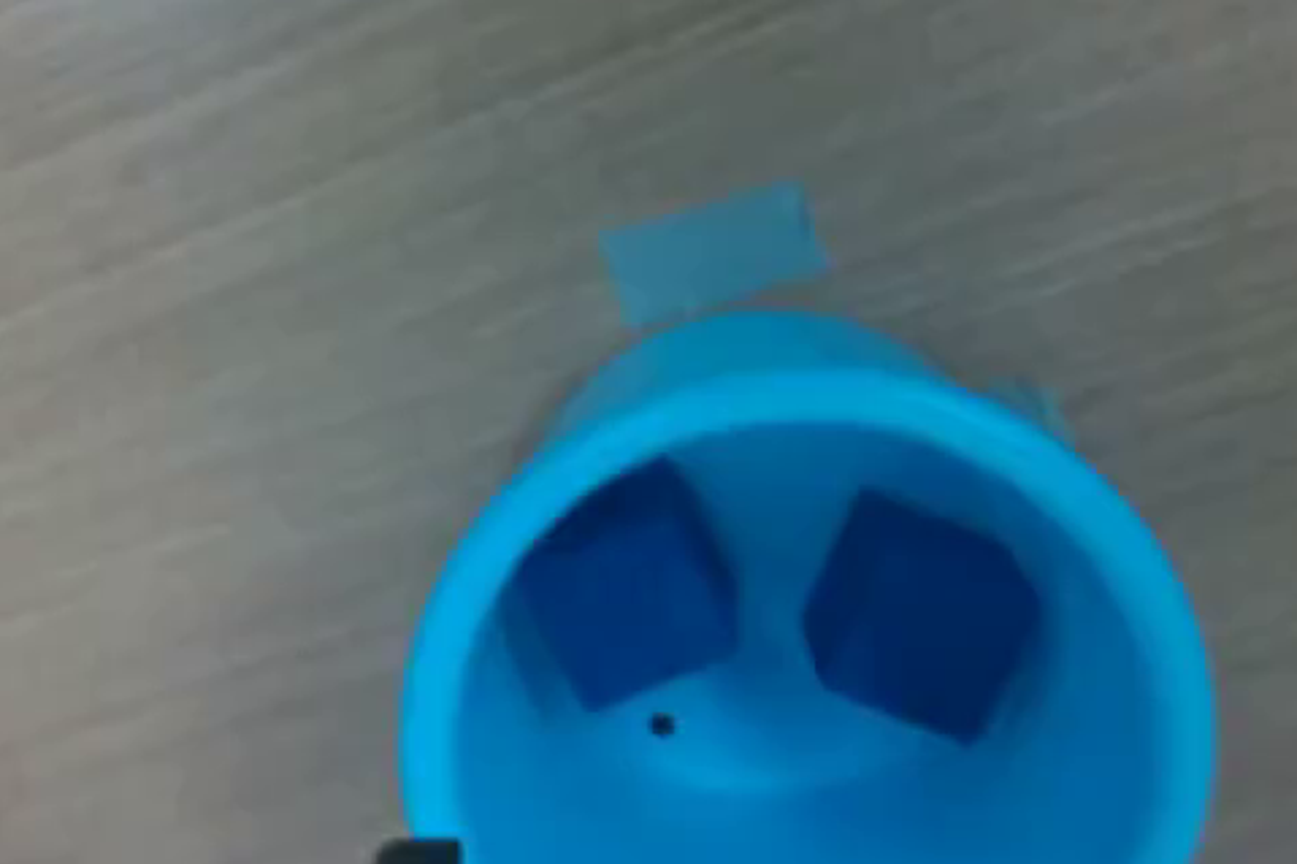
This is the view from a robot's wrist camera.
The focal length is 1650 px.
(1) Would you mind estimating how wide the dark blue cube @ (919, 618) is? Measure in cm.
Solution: 3.3cm
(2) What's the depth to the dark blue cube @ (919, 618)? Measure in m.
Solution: 0.249m
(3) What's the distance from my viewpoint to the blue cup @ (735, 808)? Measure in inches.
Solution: 10.9in
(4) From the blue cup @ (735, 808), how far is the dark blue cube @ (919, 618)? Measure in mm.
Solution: 52mm
